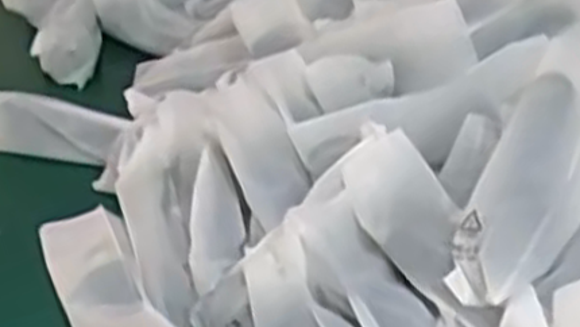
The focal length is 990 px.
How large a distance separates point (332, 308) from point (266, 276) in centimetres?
3.7

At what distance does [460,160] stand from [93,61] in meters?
0.315

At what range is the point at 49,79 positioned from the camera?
0.713m

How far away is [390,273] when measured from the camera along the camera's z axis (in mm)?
521

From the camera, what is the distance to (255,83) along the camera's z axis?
0.562 metres

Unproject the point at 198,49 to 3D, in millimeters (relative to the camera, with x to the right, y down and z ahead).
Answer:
(-64, -80, 687)

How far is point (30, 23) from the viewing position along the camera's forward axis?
781mm

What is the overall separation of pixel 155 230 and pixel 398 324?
0.542 feet

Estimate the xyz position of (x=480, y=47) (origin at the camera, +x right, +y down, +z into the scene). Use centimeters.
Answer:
(11.2, -6.8, 58.5)

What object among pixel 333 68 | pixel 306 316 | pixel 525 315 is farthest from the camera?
pixel 333 68

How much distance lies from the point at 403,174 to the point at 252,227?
8.9cm

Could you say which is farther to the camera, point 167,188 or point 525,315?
point 167,188

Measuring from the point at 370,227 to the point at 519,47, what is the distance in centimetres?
13.7

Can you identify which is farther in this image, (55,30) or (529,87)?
(55,30)

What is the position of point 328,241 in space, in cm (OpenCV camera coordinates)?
(2.0, 4.0, 51.1)

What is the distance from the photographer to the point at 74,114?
2.173ft

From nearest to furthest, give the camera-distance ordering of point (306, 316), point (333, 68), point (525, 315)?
point (525, 315)
point (306, 316)
point (333, 68)

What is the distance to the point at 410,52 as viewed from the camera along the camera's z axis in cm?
56.5

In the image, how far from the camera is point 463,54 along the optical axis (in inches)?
22.59

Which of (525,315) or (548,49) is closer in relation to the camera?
(525,315)

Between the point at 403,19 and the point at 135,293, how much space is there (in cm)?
21.3

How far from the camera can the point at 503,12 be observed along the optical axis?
583 millimetres

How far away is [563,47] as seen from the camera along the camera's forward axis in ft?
1.724
